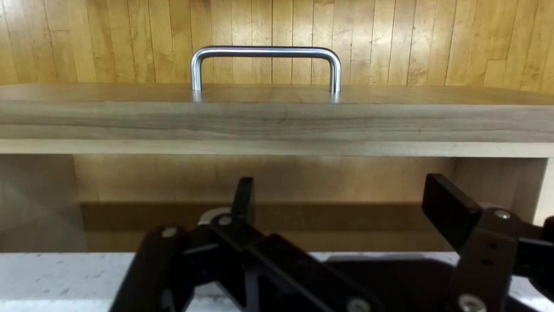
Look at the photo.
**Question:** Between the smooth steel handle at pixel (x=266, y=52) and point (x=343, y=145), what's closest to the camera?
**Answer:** Point (x=343, y=145).

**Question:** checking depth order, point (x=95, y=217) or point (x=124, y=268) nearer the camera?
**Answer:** Point (x=124, y=268).

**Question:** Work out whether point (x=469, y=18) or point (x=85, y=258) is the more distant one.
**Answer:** Point (x=469, y=18).

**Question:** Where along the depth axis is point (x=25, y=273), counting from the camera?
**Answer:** 0.153 metres.

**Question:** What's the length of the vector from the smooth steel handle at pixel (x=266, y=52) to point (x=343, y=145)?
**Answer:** 0.098 metres.

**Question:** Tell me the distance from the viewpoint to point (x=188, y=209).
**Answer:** 0.291 metres.

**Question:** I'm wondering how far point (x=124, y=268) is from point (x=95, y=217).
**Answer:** 0.165 metres.

